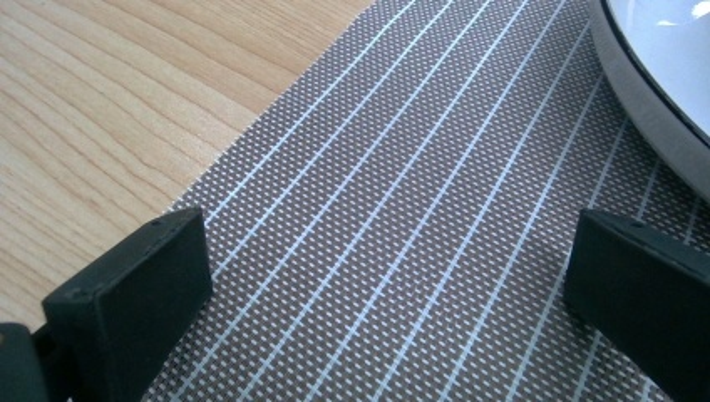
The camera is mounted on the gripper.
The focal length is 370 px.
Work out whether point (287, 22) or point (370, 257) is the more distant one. Point (287, 22)
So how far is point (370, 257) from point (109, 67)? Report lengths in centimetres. 11.9 cm
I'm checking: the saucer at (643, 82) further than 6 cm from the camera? Yep
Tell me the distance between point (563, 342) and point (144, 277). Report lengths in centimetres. 9.4 cm
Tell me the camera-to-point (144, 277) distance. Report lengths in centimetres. 6.1 cm
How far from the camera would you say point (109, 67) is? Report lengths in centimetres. 13.3 cm
